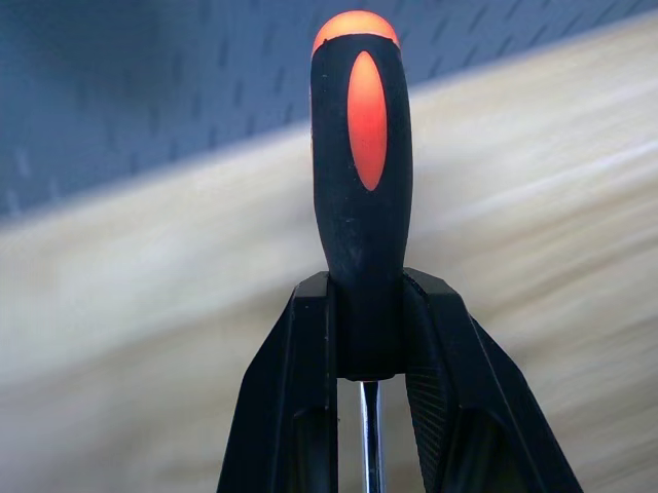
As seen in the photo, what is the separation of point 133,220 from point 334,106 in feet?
0.629

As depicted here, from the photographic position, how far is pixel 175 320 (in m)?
0.202

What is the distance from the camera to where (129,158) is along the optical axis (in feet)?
0.789

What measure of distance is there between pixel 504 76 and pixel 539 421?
10.27 inches

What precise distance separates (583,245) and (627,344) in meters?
0.050

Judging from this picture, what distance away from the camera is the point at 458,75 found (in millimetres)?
263

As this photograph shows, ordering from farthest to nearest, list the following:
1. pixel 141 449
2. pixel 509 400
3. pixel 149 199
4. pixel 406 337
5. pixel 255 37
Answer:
1. pixel 149 199
2. pixel 255 37
3. pixel 141 449
4. pixel 406 337
5. pixel 509 400

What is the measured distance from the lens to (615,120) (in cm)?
23.4

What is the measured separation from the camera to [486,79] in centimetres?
26.4

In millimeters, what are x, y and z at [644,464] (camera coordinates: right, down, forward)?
(120, 82, 150)

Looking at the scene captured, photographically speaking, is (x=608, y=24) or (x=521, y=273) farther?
(x=608, y=24)

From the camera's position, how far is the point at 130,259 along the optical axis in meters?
0.225

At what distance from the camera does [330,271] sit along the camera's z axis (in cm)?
9.1

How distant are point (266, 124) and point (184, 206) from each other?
0.071 m

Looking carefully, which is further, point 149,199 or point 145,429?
point 149,199

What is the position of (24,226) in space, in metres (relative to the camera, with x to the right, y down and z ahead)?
(-0.188, -0.014, 0.248)

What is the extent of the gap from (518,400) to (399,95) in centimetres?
6.5

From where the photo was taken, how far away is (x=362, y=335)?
86 mm

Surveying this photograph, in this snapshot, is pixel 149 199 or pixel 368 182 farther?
pixel 149 199

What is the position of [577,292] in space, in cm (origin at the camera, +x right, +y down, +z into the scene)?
(11.6, 2.0, 18.5)

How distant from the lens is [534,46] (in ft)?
0.870

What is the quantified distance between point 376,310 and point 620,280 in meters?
0.161

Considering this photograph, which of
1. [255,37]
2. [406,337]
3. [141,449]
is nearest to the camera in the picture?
[406,337]
